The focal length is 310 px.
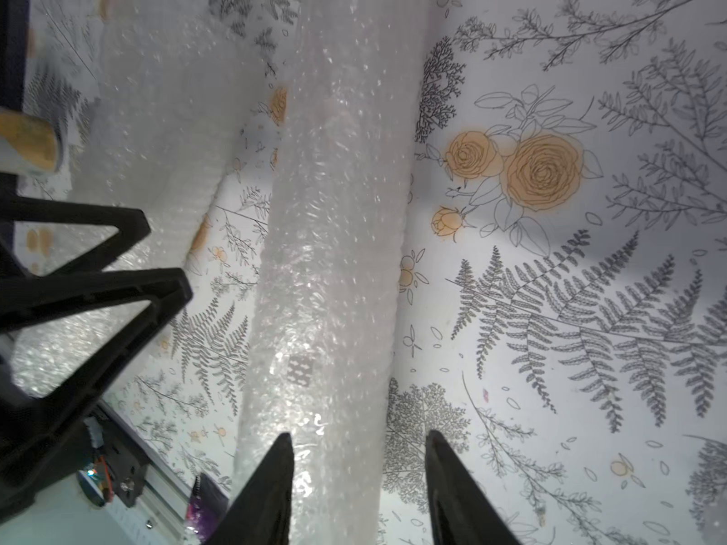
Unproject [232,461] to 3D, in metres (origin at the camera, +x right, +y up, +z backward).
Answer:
(-0.127, -0.171, -0.291)

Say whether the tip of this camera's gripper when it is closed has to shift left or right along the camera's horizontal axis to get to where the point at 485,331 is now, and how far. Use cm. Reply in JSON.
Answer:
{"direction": "right", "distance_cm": 7.8}

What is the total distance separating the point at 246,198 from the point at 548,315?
23.8 centimetres

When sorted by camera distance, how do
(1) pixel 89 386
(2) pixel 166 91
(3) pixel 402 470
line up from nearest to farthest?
(1) pixel 89 386 → (2) pixel 166 91 → (3) pixel 402 470

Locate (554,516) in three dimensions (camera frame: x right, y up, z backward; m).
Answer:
(0.114, -0.137, -0.185)

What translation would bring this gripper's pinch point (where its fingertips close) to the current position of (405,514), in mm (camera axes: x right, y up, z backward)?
(32, -114, -128)

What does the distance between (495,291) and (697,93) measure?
12.5cm

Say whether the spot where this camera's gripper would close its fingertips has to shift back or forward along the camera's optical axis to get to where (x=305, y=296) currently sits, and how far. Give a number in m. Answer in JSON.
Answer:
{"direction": "forward", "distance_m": 0.049}

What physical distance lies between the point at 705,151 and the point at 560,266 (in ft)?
0.25

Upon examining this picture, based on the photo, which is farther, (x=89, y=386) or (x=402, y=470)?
(x=402, y=470)

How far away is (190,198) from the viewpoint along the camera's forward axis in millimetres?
236

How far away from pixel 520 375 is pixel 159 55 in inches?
11.42

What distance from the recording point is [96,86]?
13.03 inches

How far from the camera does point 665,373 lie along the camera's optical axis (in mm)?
160

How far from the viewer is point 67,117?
356 millimetres

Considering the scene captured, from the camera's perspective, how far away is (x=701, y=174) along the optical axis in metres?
0.15

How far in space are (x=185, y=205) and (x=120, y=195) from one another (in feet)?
0.13

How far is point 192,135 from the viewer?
211 mm

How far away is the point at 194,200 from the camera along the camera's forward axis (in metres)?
0.24

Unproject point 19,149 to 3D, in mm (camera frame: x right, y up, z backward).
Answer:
(-382, 128, -329)

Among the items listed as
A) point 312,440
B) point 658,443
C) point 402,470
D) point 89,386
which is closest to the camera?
point 89,386

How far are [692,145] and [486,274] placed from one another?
108 mm

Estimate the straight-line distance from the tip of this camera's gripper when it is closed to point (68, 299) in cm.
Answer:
11.2

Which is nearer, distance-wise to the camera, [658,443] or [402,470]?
[658,443]

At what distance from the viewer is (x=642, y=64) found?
6.12 inches

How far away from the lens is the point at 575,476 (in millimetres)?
179
